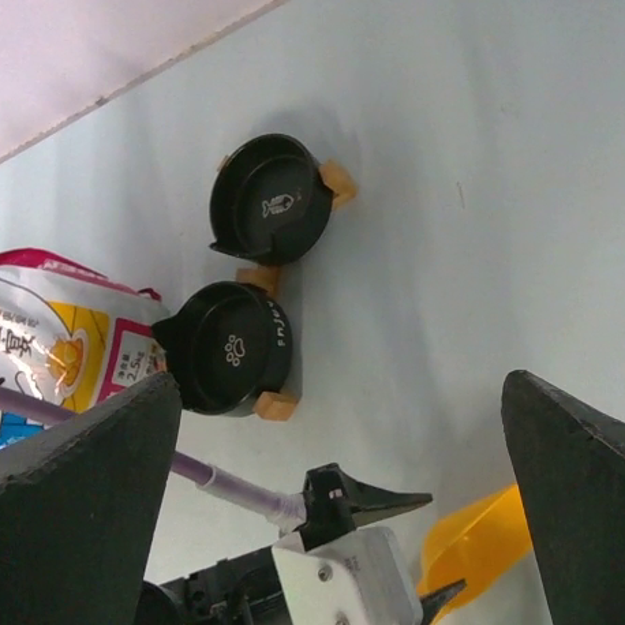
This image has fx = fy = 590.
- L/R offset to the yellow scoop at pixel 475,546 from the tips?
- From here, 3.7 inches to the right.
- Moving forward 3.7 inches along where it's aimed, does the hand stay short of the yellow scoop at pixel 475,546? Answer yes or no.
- No
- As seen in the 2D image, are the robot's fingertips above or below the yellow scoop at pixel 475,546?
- The robot's fingertips appear above the yellow scoop at pixel 475,546 in the 2D image.
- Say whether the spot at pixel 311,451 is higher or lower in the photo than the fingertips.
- The spot at pixel 311,451 is lower in the photo.
